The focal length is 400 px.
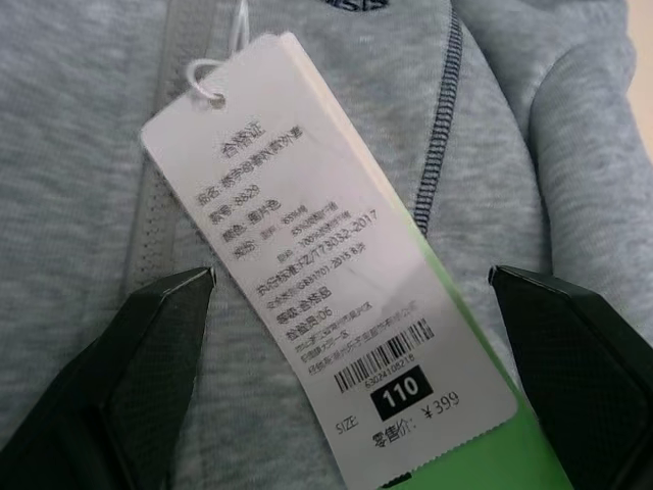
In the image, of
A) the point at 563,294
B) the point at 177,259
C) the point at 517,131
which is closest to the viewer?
the point at 563,294

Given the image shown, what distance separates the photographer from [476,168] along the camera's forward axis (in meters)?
0.13

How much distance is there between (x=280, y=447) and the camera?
94mm

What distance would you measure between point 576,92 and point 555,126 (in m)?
0.01

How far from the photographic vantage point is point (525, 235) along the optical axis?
0.421ft

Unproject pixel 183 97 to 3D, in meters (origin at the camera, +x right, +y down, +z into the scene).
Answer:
(-0.036, -0.038, 0.104)

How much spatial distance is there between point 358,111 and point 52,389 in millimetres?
103

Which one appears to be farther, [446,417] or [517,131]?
[517,131]

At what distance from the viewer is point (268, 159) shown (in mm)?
103

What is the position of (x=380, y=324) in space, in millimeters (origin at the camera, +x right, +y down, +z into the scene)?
(14, 19, 97)

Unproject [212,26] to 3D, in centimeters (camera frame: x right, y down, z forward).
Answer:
(-3.2, -6.3, 11.6)

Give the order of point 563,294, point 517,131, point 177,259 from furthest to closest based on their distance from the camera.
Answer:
point 517,131 > point 177,259 > point 563,294

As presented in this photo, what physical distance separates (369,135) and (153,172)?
6.3cm

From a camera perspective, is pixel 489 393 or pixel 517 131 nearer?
pixel 489 393

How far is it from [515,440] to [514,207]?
0.07m

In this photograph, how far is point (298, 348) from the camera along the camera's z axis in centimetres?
10.0

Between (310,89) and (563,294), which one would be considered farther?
(310,89)

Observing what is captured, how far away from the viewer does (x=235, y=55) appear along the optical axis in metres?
0.10

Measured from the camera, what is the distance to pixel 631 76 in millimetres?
148

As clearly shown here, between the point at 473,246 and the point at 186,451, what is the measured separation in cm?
9.6

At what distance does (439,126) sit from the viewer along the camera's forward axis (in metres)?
0.13

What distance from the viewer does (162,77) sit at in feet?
0.35

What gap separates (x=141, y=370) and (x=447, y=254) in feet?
0.29
